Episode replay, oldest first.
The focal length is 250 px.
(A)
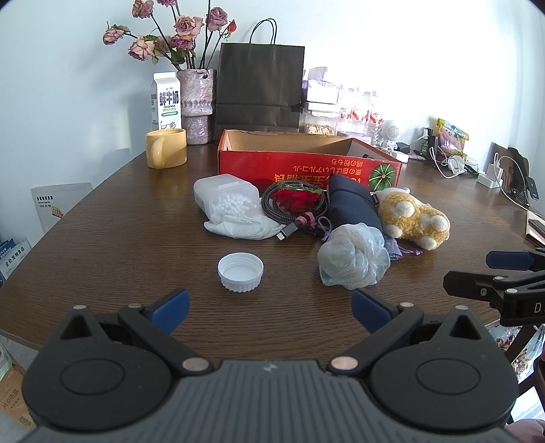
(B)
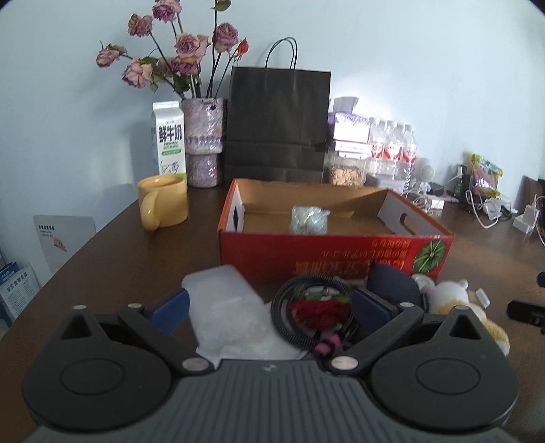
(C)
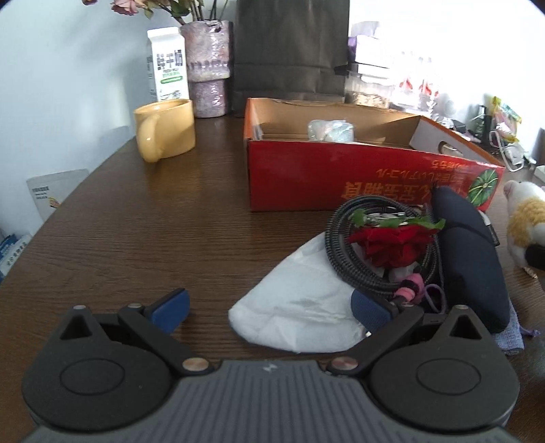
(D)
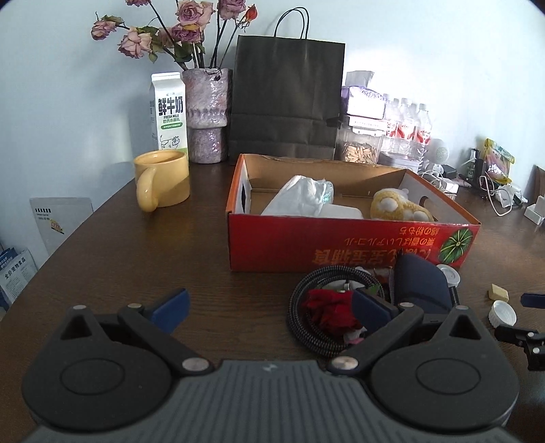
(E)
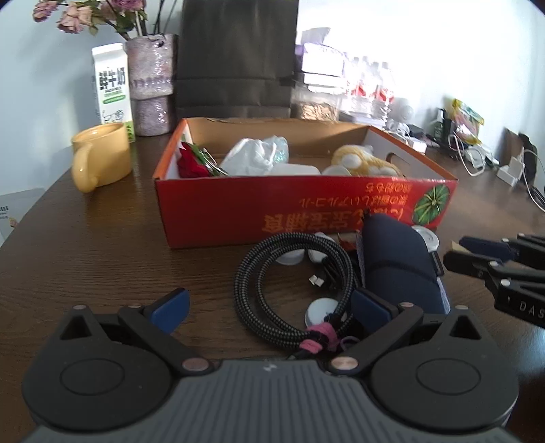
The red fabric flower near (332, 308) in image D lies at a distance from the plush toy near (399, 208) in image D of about 22.1 cm.
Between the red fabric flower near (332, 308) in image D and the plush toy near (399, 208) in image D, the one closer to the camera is the red fabric flower.
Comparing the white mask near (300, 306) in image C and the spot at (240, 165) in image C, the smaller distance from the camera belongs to the white mask near (300, 306) in image C.
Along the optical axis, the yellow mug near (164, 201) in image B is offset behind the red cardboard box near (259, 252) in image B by 13.0 cm.
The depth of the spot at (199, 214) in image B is 50.7 cm.
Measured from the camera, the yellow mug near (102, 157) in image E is 29.5 cm away.
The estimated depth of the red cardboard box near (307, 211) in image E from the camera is 22.5 cm.
